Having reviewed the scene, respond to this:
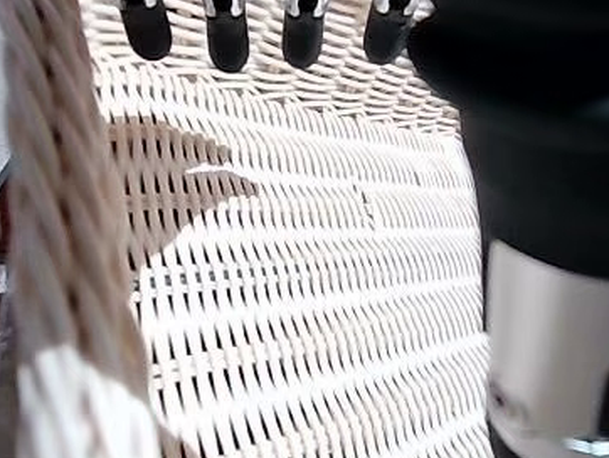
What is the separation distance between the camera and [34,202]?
110 millimetres

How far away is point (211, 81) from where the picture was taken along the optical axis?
0.828 feet

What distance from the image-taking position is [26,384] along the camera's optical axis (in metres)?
0.095

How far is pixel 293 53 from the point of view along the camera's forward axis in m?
0.159

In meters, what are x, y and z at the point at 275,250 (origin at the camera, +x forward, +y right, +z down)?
(0.230, -0.013, 0.009)

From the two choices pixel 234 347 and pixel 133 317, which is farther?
pixel 234 347

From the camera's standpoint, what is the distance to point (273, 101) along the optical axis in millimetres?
268

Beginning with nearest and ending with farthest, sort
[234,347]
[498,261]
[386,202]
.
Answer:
[498,261] < [234,347] < [386,202]

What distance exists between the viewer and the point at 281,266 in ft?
0.749

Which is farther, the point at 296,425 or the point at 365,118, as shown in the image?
the point at 365,118

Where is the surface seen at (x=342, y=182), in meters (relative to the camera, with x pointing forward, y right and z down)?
(0.271, 0.019, -0.024)

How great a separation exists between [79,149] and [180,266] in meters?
0.087

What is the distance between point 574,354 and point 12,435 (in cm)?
9.2

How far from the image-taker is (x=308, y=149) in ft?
0.879

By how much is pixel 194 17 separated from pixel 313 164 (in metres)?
0.091

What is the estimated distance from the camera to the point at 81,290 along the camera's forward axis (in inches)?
4.23

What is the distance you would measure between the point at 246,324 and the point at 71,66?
0.117m

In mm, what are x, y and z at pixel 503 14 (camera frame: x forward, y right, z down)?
(54, 19, -21)

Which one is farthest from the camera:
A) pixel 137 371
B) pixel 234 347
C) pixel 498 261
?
pixel 234 347

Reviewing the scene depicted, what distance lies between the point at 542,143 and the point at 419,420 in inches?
7.97

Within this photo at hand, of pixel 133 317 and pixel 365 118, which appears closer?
pixel 133 317

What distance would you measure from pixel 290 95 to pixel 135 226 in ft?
0.383

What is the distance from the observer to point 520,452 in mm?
88
